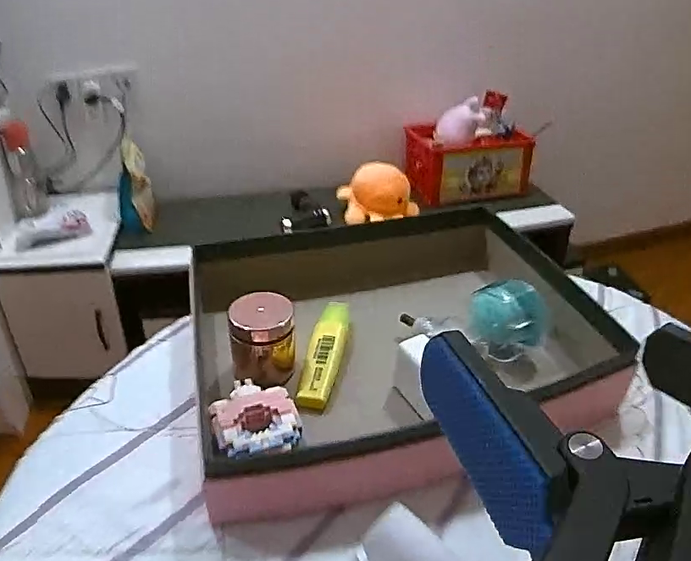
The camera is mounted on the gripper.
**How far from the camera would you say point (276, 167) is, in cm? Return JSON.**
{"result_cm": 141.4}

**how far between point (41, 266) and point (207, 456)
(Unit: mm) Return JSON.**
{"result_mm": 972}

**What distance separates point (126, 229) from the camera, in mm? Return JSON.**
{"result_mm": 1209}

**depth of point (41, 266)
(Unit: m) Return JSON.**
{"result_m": 1.005}

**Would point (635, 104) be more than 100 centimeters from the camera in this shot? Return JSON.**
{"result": true}

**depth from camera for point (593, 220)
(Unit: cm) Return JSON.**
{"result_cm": 181.4}

